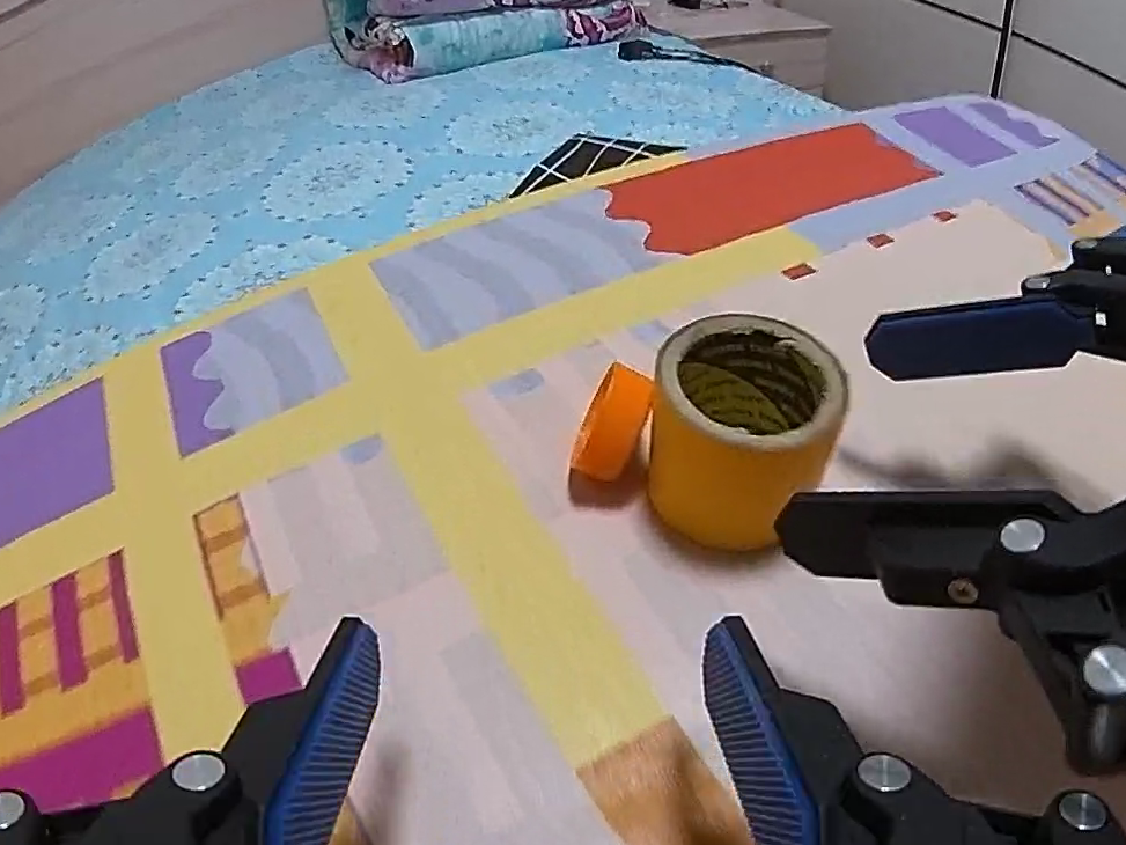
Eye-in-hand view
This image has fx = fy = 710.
I want to know how far the small orange tape roll near [609, 434] is from the camera. Don't use digits.

eighteen centimetres

How wide is the wide yellow tape roll near [740, 438], for grasping purposes? Don't use digits.

four centimetres

Which object has the greater depth, the headboard or the patterned play mat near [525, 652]?

the headboard

